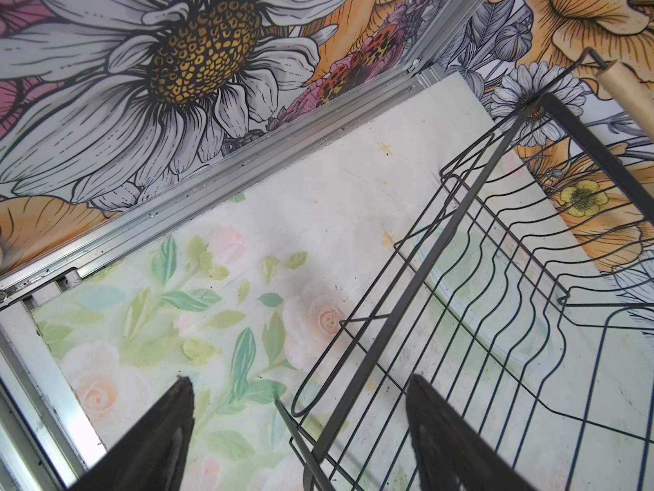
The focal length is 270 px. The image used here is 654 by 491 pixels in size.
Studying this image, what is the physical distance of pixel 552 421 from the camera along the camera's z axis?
0.42 metres

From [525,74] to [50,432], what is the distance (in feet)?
2.44

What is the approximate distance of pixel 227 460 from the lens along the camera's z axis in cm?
26.4

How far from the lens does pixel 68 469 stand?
0.753ft

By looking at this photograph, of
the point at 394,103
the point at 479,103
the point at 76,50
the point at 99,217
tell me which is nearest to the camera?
the point at 76,50

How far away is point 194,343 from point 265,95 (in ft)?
0.89

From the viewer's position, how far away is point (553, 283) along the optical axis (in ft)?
1.61

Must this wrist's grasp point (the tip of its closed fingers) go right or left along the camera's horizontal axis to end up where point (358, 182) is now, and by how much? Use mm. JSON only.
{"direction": "right", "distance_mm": 52}

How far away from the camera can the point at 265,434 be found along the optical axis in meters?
0.28

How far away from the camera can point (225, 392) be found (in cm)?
27.5

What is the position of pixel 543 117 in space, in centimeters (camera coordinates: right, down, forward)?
(35.1, -19.7, 48.1)

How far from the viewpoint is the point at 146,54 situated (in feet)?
0.57

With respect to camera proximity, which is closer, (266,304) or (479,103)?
(266,304)

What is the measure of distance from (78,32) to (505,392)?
1.798 ft

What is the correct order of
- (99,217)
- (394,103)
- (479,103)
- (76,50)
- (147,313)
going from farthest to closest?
(479,103), (394,103), (99,217), (147,313), (76,50)

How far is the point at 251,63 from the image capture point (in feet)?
0.83

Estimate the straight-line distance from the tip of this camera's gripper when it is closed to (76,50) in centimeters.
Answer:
21.0

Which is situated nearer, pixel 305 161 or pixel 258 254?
pixel 258 254

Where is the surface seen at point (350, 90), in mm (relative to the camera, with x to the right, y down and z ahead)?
(38, -254, 480)

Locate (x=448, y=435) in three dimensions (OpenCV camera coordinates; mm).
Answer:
(32, 47, 78)

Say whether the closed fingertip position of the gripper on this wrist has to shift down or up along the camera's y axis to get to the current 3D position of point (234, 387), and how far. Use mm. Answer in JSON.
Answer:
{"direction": "down", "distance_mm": 88}

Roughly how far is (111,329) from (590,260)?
2.445ft

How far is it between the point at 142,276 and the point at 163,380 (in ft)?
0.32

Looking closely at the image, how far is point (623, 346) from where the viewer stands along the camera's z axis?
51.6 centimetres

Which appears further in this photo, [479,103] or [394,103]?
[479,103]

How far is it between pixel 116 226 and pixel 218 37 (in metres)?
0.23

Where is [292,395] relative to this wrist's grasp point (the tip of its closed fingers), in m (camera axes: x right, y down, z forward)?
(-0.029, 0.102, 0.204)
